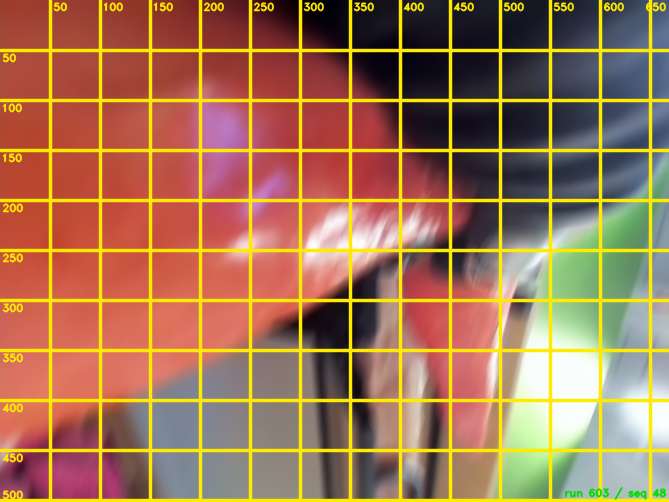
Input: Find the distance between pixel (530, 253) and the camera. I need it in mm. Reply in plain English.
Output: I'd say 96 mm.
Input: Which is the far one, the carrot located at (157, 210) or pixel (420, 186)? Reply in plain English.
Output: Pixel (420, 186) is further.
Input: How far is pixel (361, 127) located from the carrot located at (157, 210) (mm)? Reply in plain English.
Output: About 43 mm apart.
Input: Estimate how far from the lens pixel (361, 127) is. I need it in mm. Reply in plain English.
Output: Its depth is about 66 mm.
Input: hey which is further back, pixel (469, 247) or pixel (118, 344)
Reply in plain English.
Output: Pixel (469, 247), it's more distant.
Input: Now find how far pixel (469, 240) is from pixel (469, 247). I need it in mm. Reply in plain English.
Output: It comes to 4 mm.
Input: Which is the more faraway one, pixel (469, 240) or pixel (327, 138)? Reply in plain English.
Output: I think pixel (469, 240).
